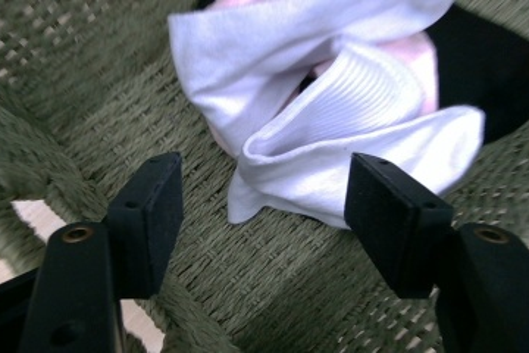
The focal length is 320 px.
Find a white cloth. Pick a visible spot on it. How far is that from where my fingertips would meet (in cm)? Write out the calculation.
Where the fingertips would meet: at (272, 197), depth ~ 11.4 cm
White cloth: at (344, 147), depth ~ 16.3 cm
Ahead = object depth - fingertip depth = 16.3 - 11.4 = 4.9 cm
Right of the fingertips ~ 4.1 cm
Down from the fingertips ~ -2.2 cm
Total distance = sqrt(ahead**2 + right**2 + down**2) = sqrt(4.9**2 + 4.1**2 + (-2.2)**2) = 6.8 cm
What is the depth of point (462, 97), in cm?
21.8
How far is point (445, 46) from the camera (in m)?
0.216
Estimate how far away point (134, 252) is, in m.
0.075
